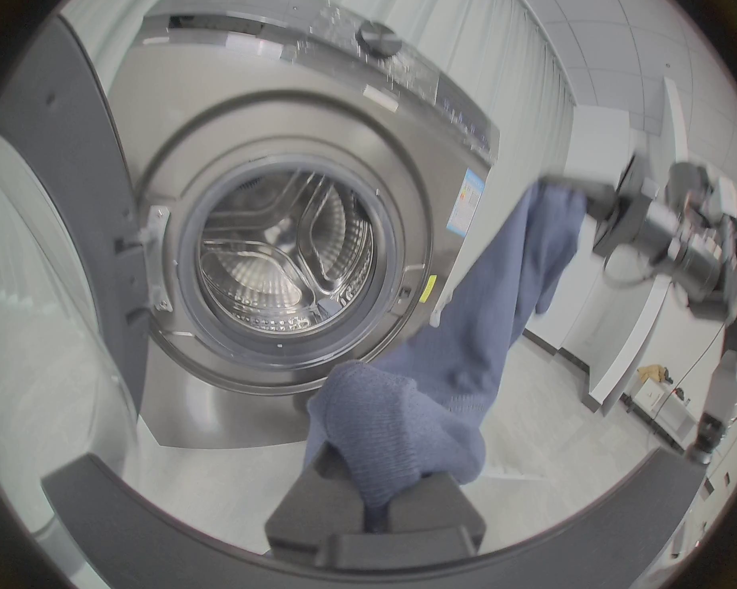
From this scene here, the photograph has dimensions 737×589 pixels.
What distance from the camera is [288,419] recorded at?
403 mm

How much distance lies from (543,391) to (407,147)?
1.619 meters

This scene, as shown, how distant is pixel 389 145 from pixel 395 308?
0.277 metres

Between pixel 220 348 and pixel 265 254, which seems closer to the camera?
pixel 220 348

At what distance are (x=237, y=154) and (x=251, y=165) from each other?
2.2cm

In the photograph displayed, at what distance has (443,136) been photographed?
10.34 inches

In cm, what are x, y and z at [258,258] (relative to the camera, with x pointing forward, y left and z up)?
(51.2, 29.4, 9.6)

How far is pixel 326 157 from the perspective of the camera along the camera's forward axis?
0.225 meters

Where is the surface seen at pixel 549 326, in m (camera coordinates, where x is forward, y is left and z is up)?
(1.731, -1.882, -0.339)

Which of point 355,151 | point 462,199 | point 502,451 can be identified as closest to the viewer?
point 355,151

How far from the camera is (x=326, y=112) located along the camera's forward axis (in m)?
0.195

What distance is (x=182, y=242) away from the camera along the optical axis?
0.625 feet

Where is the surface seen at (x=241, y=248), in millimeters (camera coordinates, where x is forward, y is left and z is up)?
(481, 330, 118)

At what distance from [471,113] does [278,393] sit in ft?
2.024

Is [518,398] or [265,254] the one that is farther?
[518,398]

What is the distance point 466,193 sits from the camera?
1.113 ft

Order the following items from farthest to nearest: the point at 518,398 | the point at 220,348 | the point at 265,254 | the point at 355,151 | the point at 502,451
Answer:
1. the point at 518,398
2. the point at 502,451
3. the point at 265,254
4. the point at 220,348
5. the point at 355,151

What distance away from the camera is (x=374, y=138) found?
0.768 feet

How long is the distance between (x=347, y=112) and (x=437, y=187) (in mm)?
182

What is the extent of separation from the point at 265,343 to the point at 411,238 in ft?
1.031

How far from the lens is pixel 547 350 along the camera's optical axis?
175.2cm

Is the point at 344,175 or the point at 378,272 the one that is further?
the point at 378,272

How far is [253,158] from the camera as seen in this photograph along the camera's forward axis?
19.0 cm
